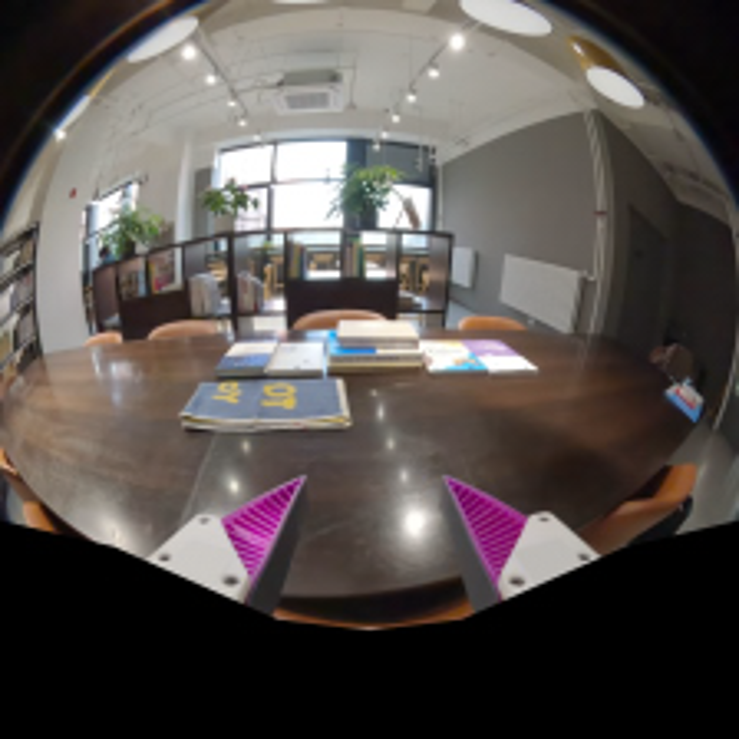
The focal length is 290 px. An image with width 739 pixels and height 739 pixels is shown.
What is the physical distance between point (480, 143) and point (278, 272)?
427.4 centimetres

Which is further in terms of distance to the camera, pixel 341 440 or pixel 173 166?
pixel 173 166

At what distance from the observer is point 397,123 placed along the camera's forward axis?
12.951 ft

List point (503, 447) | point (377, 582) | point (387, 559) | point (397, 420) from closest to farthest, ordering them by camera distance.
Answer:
point (377, 582) → point (387, 559) → point (503, 447) → point (397, 420)

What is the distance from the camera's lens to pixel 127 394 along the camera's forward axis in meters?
0.59

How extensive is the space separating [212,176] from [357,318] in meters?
6.14

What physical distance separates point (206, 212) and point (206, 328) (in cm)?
565.9

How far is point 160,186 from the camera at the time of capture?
12.513 ft

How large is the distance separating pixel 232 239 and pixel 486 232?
12.452 ft

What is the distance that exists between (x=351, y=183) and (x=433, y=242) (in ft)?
2.65

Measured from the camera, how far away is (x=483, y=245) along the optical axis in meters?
4.06

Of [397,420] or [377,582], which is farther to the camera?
[397,420]

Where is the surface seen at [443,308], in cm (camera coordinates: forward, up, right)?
(199.6, 43.1, 52.7)

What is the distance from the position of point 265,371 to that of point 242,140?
6.36m

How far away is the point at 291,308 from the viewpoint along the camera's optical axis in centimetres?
179.4

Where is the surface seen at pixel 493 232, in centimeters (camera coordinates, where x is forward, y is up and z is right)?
(372.7, 205.2, 185.6)

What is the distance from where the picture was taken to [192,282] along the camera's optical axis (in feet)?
5.53

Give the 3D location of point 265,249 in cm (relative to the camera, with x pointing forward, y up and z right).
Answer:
(499.0, 230.9, -202.0)

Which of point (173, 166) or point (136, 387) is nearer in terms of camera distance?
point (136, 387)

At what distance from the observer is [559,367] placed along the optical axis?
862 millimetres

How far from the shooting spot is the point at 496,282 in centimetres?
387.5

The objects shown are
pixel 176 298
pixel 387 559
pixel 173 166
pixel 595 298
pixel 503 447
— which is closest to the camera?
pixel 387 559

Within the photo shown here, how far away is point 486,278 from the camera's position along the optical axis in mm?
4115
